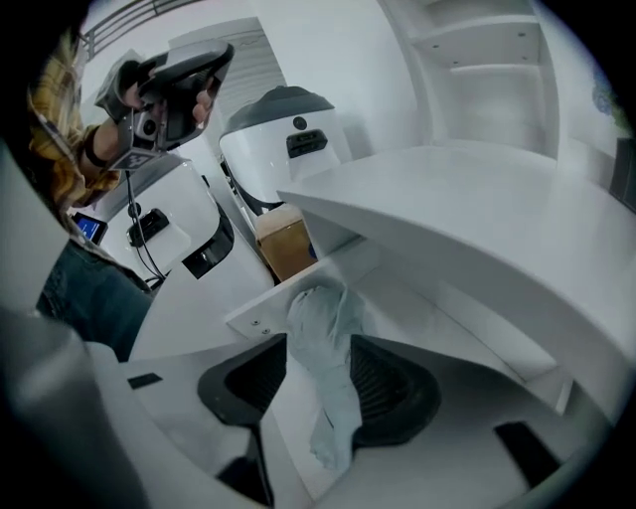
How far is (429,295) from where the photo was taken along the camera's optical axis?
19.9cm

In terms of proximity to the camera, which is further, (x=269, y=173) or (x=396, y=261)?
(x=269, y=173)

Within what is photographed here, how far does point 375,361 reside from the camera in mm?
64

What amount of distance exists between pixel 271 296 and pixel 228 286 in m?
0.429

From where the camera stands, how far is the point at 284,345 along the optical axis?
0.308ft

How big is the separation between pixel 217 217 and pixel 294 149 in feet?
1.293

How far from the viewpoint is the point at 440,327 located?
169 millimetres

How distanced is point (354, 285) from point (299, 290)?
105 mm

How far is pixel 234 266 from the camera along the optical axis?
0.548 metres

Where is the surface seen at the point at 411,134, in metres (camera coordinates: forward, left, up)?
(0.424, -0.359, 0.472)

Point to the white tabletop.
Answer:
(447,199)

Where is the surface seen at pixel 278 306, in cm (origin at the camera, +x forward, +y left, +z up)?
(22.4, 6.2, -7.7)

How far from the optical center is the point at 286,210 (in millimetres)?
373

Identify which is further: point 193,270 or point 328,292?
point 193,270

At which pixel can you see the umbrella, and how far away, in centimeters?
(317, 308), 17.8 centimeters

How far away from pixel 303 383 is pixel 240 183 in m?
0.679

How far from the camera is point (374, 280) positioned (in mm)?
265

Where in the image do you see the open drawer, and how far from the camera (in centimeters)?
(248, 316), 20.7 centimeters

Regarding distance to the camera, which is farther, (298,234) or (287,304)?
(298,234)

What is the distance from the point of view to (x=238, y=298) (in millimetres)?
545
